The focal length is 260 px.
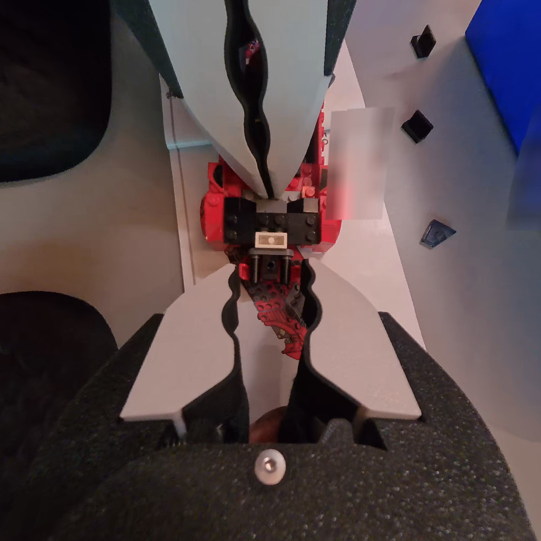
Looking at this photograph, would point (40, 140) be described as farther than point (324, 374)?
Yes

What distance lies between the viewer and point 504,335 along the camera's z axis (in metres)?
0.147

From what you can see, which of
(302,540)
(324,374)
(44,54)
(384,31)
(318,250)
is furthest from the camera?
(384,31)

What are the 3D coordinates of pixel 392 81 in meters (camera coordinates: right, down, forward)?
(0.086, -0.131, 0.191)

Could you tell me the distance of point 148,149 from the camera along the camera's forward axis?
0.175 m

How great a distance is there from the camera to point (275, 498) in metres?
0.043

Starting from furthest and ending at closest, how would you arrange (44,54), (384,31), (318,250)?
(384,31)
(44,54)
(318,250)

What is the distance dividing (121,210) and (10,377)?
3.95 inches

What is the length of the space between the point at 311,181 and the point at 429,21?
0.584 ft

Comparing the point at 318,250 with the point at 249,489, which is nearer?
the point at 249,489

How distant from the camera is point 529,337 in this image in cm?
14.7

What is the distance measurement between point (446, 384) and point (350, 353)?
0.025 m

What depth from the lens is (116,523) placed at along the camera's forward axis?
4.1 cm

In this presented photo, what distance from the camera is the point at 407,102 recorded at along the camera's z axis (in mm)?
187

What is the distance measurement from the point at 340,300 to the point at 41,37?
23.7 cm

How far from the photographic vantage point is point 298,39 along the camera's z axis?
0.312 ft

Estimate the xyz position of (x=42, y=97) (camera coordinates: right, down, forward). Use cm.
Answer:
(-13.2, -10.0, 16.3)

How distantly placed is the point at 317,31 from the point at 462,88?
0.528 ft

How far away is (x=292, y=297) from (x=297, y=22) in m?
0.114

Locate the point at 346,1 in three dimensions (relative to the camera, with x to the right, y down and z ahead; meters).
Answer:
(0.024, -0.084, 0.088)

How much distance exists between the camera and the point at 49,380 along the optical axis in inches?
4.83

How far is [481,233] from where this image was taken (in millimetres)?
163

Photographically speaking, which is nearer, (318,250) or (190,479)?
(190,479)
